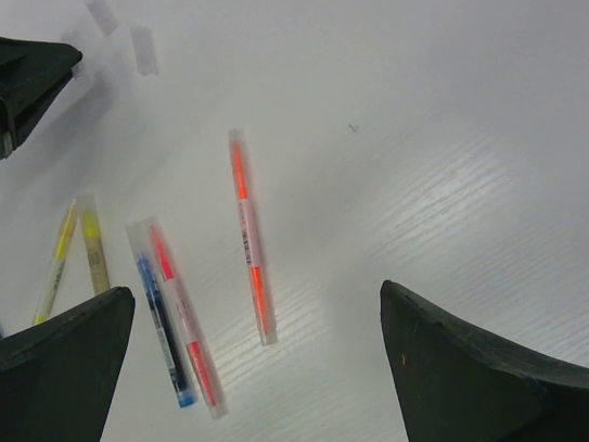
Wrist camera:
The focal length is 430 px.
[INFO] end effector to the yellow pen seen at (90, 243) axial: 136 millimetres.
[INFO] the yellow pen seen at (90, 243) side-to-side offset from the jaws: Left by 137 millimetres.
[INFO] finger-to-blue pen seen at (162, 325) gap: 179 millimetres.
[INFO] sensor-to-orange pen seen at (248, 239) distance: 298 millimetres.
